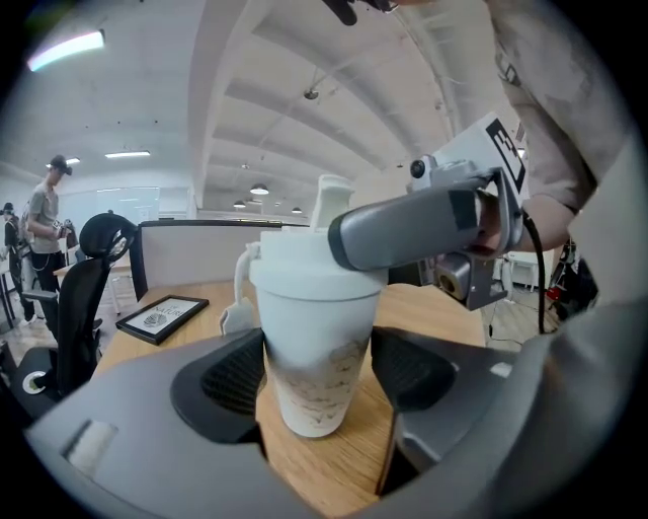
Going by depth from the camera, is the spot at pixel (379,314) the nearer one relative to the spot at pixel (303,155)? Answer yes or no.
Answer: yes
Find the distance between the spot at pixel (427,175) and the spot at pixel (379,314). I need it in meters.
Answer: approximately 0.37 meters
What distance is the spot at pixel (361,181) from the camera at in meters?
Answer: approximately 6.18 meters
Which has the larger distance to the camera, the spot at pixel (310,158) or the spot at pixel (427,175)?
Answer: the spot at pixel (310,158)
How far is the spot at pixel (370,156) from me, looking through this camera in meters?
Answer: approximately 4.57 meters
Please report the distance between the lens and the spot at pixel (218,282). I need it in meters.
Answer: approximately 0.57 meters
